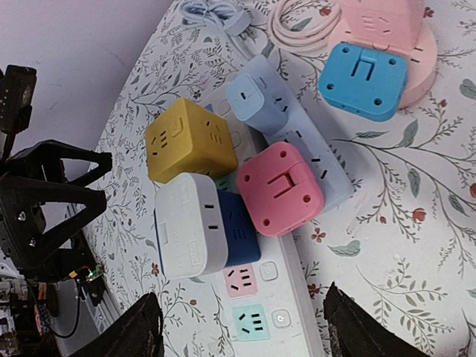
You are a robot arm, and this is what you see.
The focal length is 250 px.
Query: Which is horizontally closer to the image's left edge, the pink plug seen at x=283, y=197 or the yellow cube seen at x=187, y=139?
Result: the yellow cube
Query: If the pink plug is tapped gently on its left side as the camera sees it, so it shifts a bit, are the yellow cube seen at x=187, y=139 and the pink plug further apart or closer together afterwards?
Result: further apart
